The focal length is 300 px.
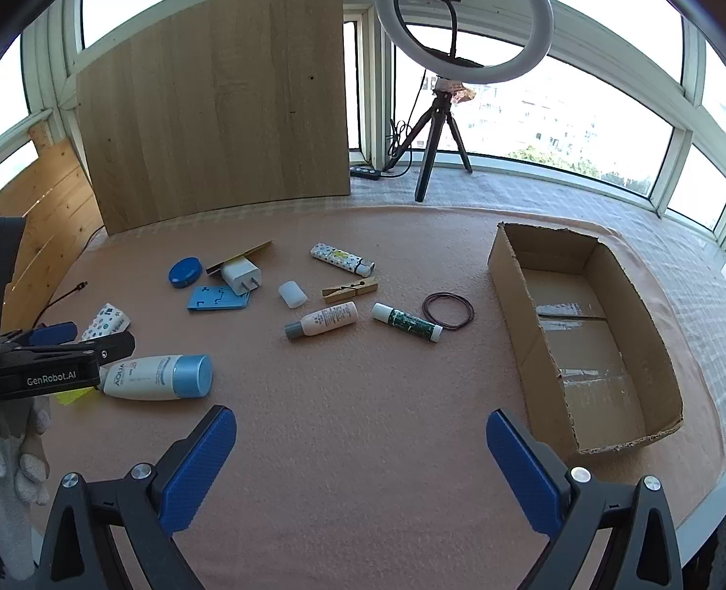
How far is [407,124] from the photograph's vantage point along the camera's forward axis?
0.46 meters

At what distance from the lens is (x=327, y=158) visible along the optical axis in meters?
0.44

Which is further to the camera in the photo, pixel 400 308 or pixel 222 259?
pixel 222 259

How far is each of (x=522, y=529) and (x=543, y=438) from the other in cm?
7.7

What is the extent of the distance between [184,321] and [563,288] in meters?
0.46

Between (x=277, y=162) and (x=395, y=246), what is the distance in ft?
0.81

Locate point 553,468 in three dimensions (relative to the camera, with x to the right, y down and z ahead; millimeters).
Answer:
(53, 46, 59)

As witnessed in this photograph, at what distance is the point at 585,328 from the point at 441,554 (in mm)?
282

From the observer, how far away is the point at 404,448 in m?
0.21

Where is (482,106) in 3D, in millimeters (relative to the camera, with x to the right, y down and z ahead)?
(248, -403, 500)

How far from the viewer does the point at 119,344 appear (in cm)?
15.4

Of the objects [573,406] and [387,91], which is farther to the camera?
[387,91]

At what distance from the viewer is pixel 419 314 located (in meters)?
0.30

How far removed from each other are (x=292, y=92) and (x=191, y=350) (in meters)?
0.39

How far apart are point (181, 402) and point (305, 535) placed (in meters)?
0.17

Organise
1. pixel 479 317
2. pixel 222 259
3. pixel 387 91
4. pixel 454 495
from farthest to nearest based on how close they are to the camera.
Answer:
1. pixel 387 91
2. pixel 222 259
3. pixel 479 317
4. pixel 454 495

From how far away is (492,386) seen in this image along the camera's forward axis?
0.24 meters

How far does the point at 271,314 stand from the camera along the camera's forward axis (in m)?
0.30

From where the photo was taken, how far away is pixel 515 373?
0.812ft

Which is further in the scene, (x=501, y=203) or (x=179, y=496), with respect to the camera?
(x=501, y=203)

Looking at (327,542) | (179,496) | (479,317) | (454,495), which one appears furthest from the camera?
(479,317)

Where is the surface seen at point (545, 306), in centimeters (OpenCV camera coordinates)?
(21.0, 0.8, 29.8)

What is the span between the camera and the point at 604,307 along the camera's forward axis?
28.7cm
